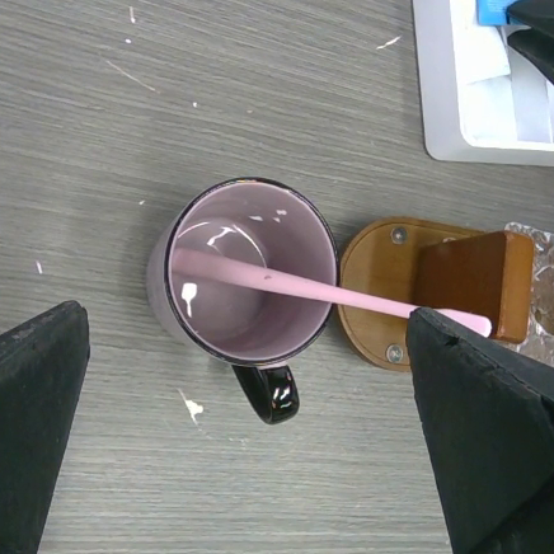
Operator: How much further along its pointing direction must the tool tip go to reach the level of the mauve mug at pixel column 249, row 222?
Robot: 13.1 cm
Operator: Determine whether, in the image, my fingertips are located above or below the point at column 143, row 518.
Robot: above
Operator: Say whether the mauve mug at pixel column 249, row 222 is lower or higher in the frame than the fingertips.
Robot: higher
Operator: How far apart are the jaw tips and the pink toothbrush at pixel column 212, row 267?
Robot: 14.7 cm
